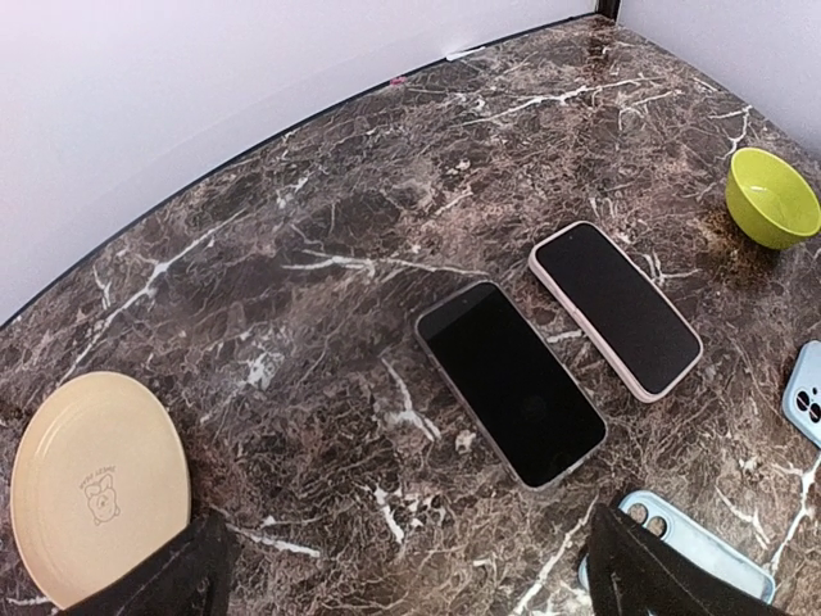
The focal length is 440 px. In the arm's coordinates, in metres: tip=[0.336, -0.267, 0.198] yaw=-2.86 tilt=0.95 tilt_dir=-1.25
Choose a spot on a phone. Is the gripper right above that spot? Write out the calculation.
Phone: pixel (540, 422)
Where the gripper would land: (427, 543)
Gap right in the picture ~ 0.077 m
Gap up in the picture ~ 0.072 m
Picture right, in the arm's axes = (cos(yaw), sin(yaw)) = (cos(-2.86), sin(-2.86)) = (-0.961, -0.278)
Picture up, in the arm's axes = (-sin(yaw), cos(yaw)) = (0.278, -0.961)
Move = gap right * picture right + gap up * picture up = 0.077 * (-0.961, -0.278) + 0.072 * (0.278, -0.961) = (-0.054, -0.091) m
Goal = tip + move = (0.336, -0.267) + (-0.054, -0.091) = (0.282, -0.358) m
Distance to move = sqrt((-0.054)**2 + (-0.091)**2) = 0.106 m
Lined up (within 0.02 m)? 0.106 >= 0.02, so no
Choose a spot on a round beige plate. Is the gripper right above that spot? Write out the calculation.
Round beige plate: pixel (100, 490)
Where the gripper would land: (427, 543)
Gap right in the picture ~ -0.257 m
Gap up in the picture ~ 0.017 m
Picture right, in the arm's axes = (cos(yaw), sin(yaw)) = (cos(-2.86), sin(-2.86)) = (-0.961, -0.278)
Picture up, in the arm's axes = (-sin(yaw), cos(yaw)) = (0.278, -0.961)
Move = gap right * picture right + gap up * picture up = -0.257 * (-0.961, -0.278) + 0.017 * (0.278, -0.961) = (0.252, 0.055) m
Goal = tip + move = (0.336, -0.267) + (0.252, 0.055) = (0.588, -0.212) m
Distance to move = sqrt(0.252**2 + 0.055**2) = 0.258 m
Lined up (within 0.02 m)? 0.258 >= 0.02, so no
